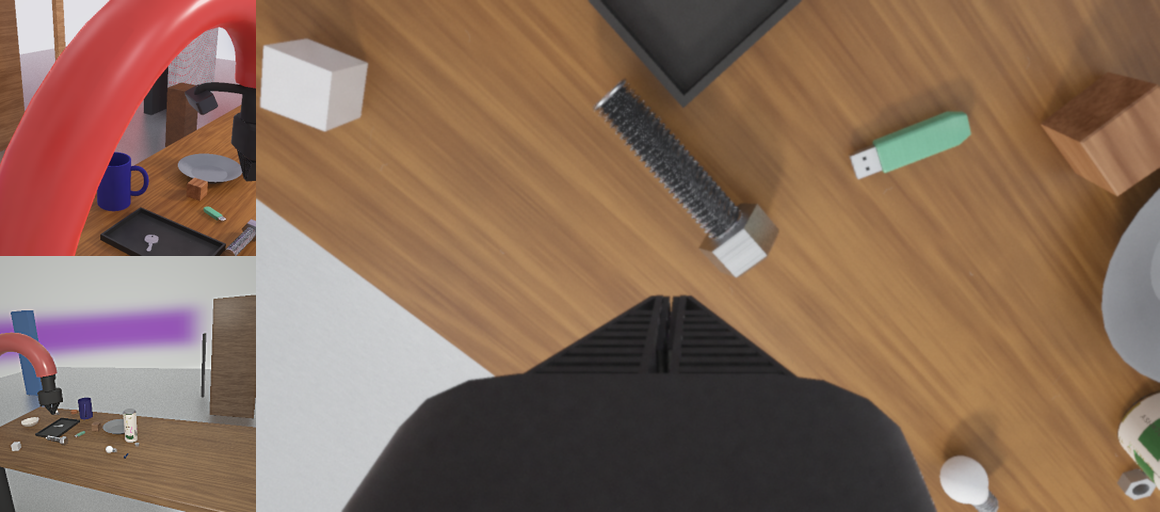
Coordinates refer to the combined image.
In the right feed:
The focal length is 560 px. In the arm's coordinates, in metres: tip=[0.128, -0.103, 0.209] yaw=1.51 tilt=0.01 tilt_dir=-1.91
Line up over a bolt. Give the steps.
Bolt: pixel (692, 186)
Going straight down, the gripper lands at: (689, 183)
Gap right in the image ≈ 0.001 m
Gap up in the image ≈ 0.000 m
Image right, in the arm's axes = (cos(yaw), sin(yaw)) = (cos(1.51), sin(1.51)) = (0.061, 0.998)
Image up, in the arm's axes = (-sin(yaw), cos(yaw)) = (-0.998, 0.061)
Move = gap right × image right + gap up × image up = 0.001 × (0.061, 0.998) + 0.000 × (-0.998, 0.061) = (0.000, 0.001) m
Goal = tip + move = (0.128, -0.103) + (0.000, 0.001) = (0.128, -0.102) m
Length of the move = √(0.000² + 0.001²) = 0.001 m
Lined up before the move (within 0.02 m)? 0.001 < 0.02, so yes
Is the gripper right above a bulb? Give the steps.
Bulb: pixel (968, 483)
Going straight down, the gripper lands at: (689, 183)
Gap right in the image ≈ 0.161 m
Gap up in the image ≈ -0.183 m
Image right, in the arm's axes = (cos(yaw), sin(yaw)) = (cos(1.51), sin(1.51)) = (0.061, 0.998)
Image up, in the arm's axes = (-sin(yaw), cos(yaw)) = (-0.998, 0.061)
Move = gap right × image right + gap up × image up = 0.161 × (0.061, 0.998) + (-0.183) × (-0.998, 0.061) = (0.192, 0.150) m
Goal = tip + move = (0.128, -0.103) + (0.192, 0.150) = (0.320, 0.047) m
Length of the move = √(0.192² + 0.150²) = 0.244 m
Lined up (within 0.02 m)? 0.244 ≥ 0.02, so no
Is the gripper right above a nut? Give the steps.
Nut: pixel (1135, 483)
Going straight down, the gripper lands at: (689, 183)
Gap right in the image ≈ 0.275 m
Gap up in the image ≈ -0.198 m
Image right, in the arm's axes = (cos(yaw), sin(yaw)) = (cos(1.51), sin(1.51)) = (0.061, 0.998)
Image up, in the arm's axes = (-sin(yaw), cos(yaw)) = (-0.998, 0.061)
Move = gap right × image right + gap up × image up = 0.275 × (0.061, 0.998) + (-0.198) × (-0.998, 0.061) = (0.214, 0.262) m
Goal = tip + move = (0.128, -0.103) + (0.214, 0.262) = (0.342, 0.159) m
Length of the move = √(0.214² + 0.262²) = 0.338 m
Lined up (within 0.02 m)? 0.338 ≥ 0.02, so no
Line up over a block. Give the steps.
Block: pixel (1110, 131)
Going straight down, the gripper lands at: (689, 183)
Gap right in the image ≈ 0.171 m
Gap up in the image ≈ 0.027 m
Image right, in the arm's axes = (cos(yaw), sin(yaw)) = (cos(1.51), sin(1.51)) = (0.061, 0.998)
Image up, in the arm's axes = (-sin(yaw), cos(yaw)) = (-0.998, 0.061)
Move = gap right × image right + gap up × image up = 0.171 × (0.061, 0.998) + 0.027 × (-0.998, 0.061) = (-0.017, 0.172) m
Goal = tip + move = (0.128, -0.103) + (-0.017, 0.172) = (0.111, 0.069) m
Length of the move = √((-0.017)² + 0.172²) = 0.173 m
Lined up before the move (within 0.02 m)? 0.173 ≥ 0.02, so no
